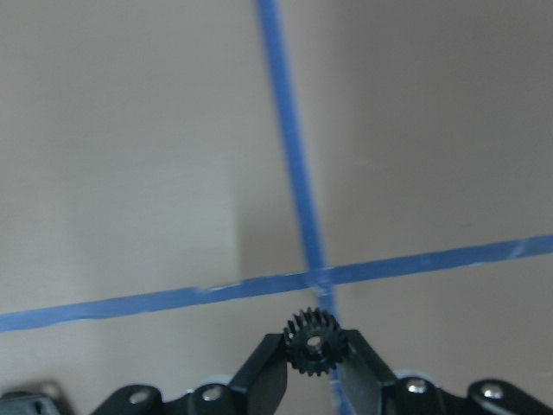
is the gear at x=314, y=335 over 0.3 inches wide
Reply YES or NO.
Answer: YES.
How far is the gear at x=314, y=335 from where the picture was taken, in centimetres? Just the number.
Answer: 14.2
